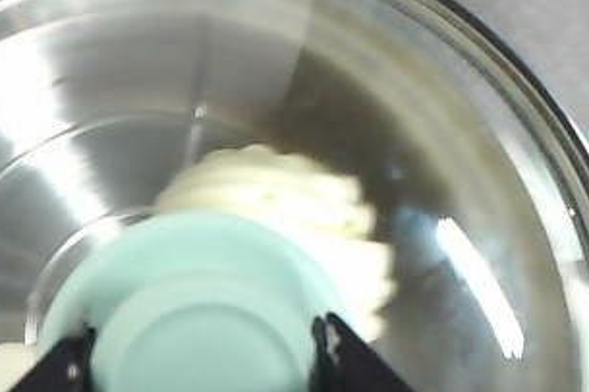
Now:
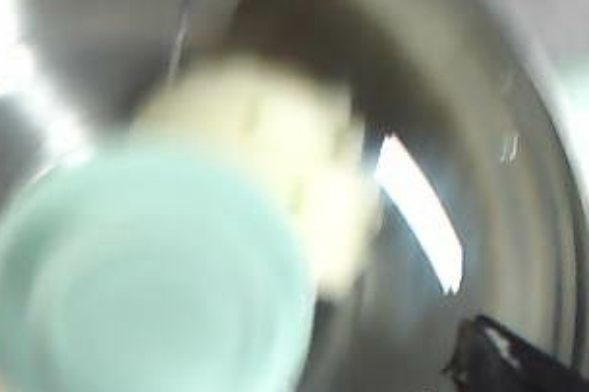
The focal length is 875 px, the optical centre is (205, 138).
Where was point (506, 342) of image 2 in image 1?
on the gripper
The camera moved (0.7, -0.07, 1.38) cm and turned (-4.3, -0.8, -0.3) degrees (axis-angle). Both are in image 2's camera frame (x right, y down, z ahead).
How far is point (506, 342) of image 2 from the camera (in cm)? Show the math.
In image 1: it moves with the camera, so can't triangulate
Depth by eye ≈ 10.9 cm
